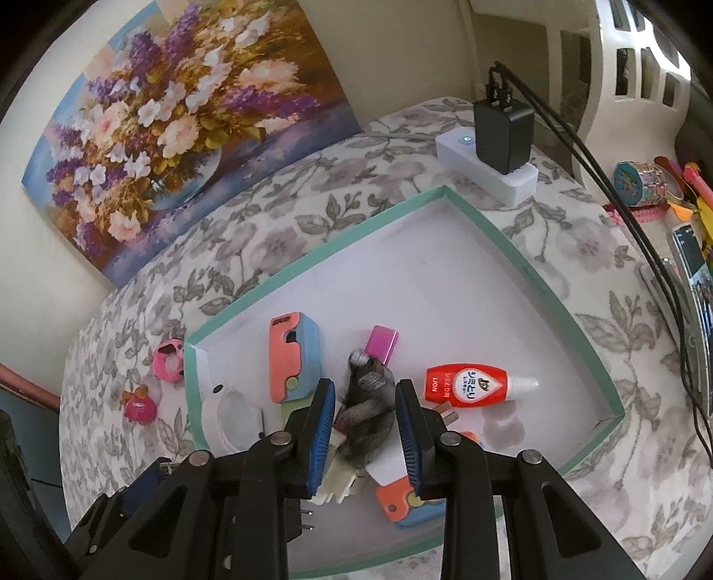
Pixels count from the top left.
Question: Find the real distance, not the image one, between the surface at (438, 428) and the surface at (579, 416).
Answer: 13.5 centimeters

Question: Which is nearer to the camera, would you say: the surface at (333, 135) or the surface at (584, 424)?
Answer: the surface at (584, 424)

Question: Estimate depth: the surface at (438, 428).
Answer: 8.4 centimeters

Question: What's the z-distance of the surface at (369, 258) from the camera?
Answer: 23.5 centimeters

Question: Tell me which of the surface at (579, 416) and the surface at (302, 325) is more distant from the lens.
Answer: the surface at (302, 325)

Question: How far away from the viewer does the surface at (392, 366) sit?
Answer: 19.1 centimeters

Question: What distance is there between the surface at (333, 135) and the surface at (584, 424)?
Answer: 44.8 centimeters

